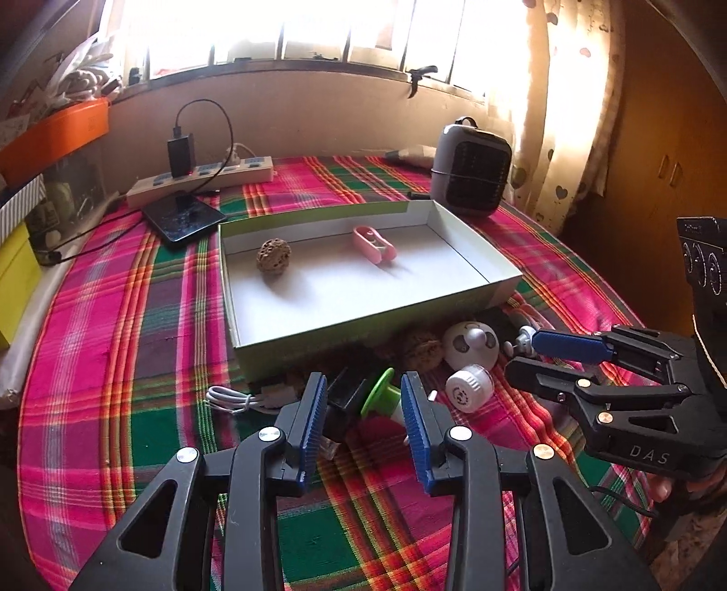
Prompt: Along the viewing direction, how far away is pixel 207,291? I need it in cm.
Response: 20.9 centimeters.

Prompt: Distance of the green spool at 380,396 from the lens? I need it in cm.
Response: 14.2 centimeters.

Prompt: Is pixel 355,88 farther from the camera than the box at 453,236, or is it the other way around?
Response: Pixel 355,88.

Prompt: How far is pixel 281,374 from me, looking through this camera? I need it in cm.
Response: 16.4 centimeters.

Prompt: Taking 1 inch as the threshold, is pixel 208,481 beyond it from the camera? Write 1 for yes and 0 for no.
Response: 1

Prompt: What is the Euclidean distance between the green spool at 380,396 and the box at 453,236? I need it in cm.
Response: 22.0 centimeters.

